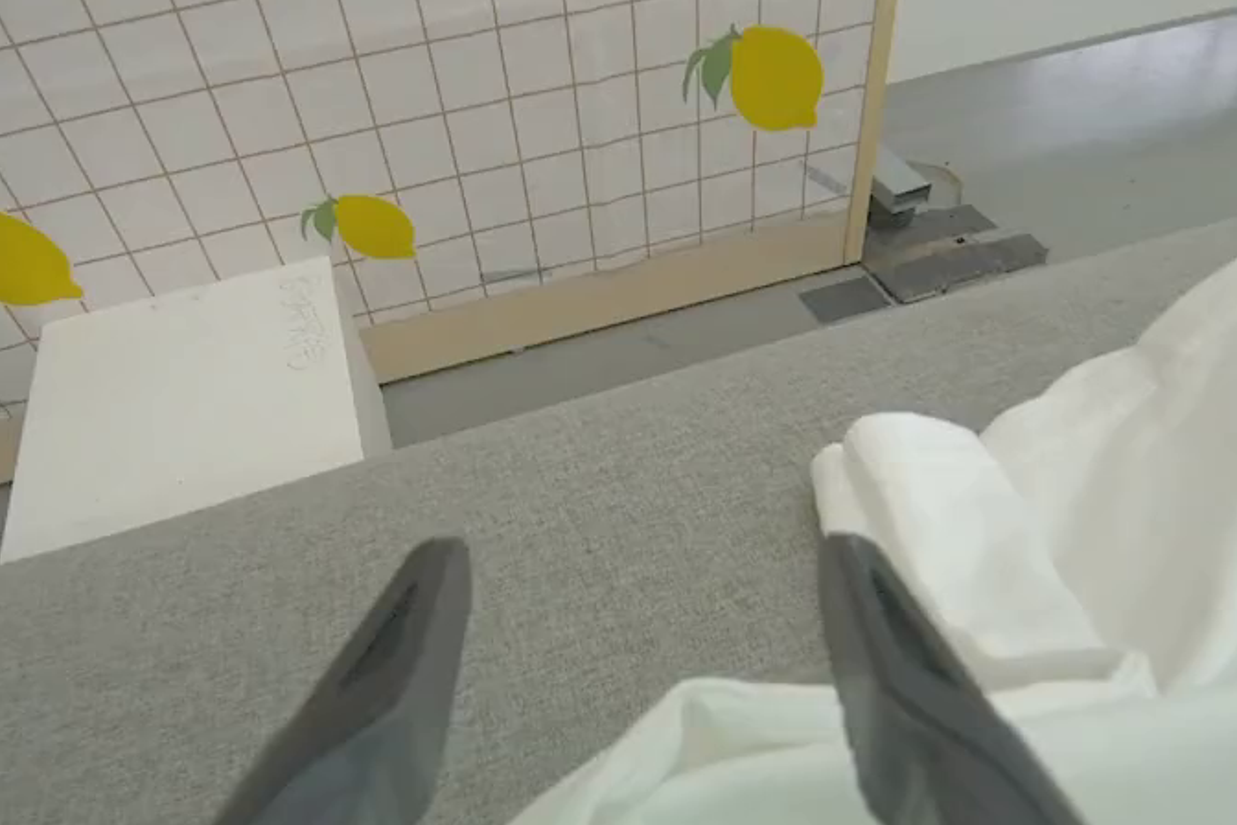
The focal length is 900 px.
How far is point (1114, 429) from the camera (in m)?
0.20
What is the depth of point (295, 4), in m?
0.57
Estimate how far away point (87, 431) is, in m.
0.60
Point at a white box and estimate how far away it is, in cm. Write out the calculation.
Location: (188, 398)
Endpoints: (19, 447), (361, 344)
Span in the image = √((361 − 19)² + (447 − 344)²) = 357 px
True span ≈ 23.7 cm
Depth = focal length × true span / span in the image = 900 × 23.7 / 357 = 59.7 cm
